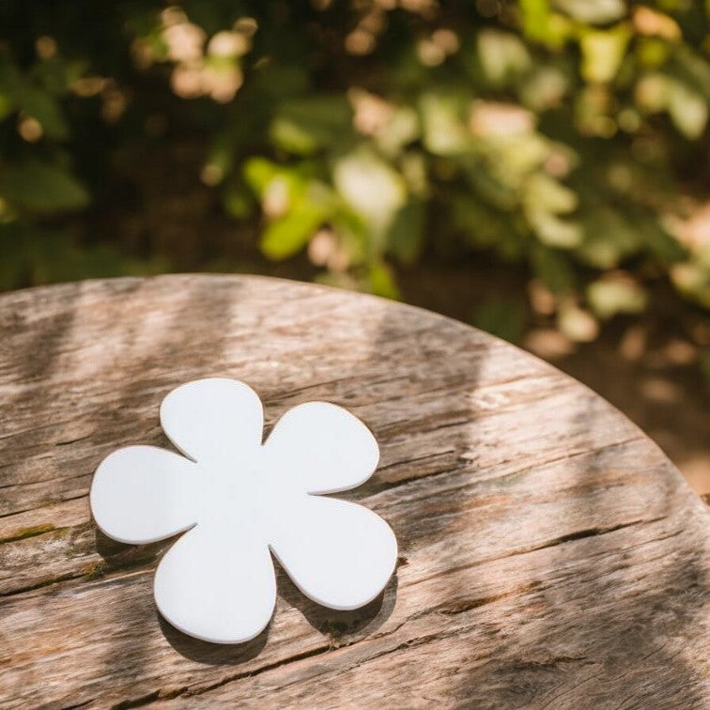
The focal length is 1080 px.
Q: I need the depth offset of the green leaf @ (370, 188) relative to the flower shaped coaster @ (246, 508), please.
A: 10.9 inches
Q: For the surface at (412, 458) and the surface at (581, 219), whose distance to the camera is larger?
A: The surface at (581, 219)
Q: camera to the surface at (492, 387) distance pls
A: 15.6 inches
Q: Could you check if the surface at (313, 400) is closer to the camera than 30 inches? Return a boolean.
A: True
